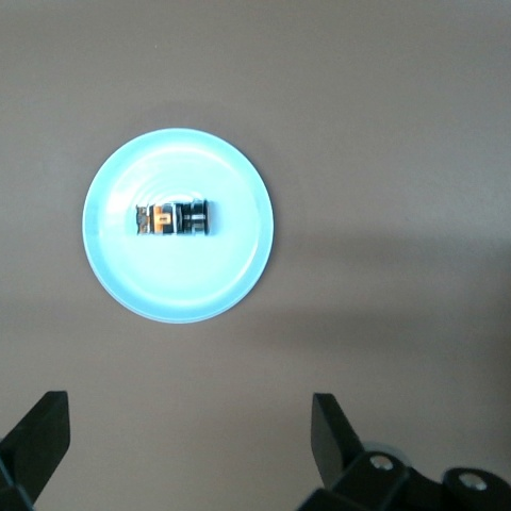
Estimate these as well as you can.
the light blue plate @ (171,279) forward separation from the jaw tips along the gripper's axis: 25 centimetres.
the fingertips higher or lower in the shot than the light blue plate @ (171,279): Lower.
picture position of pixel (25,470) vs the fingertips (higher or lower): Lower.
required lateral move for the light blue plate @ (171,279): Left.
